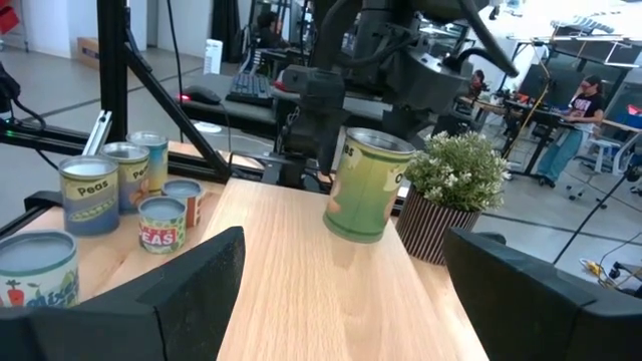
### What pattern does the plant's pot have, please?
Vertical ridges

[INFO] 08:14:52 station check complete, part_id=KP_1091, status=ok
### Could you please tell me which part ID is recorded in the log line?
The part ID recorded is KP_1091.

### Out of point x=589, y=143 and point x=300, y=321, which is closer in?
Point x=300, y=321

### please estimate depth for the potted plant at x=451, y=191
1.7 feet

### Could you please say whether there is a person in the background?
Yes, there is.

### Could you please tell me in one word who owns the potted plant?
Unknown

